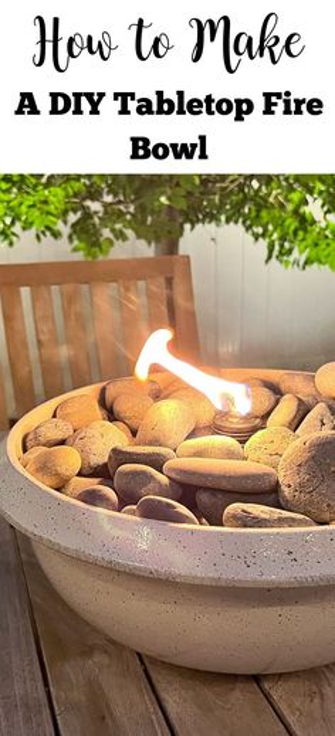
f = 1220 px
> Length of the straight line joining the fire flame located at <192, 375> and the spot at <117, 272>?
Around 535 millimeters.
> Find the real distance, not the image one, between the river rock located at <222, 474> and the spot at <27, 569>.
Around 254 millimeters.
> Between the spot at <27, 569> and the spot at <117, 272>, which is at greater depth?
The spot at <117, 272>.
